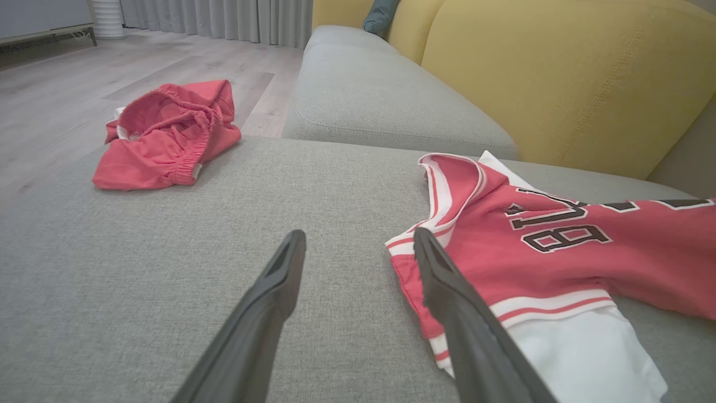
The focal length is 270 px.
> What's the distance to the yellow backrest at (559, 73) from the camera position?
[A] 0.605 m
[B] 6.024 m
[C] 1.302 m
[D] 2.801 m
A
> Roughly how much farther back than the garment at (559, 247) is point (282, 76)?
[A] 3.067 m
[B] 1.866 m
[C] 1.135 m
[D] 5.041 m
B
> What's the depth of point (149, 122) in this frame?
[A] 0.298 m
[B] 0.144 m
A
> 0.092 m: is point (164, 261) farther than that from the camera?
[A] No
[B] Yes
B
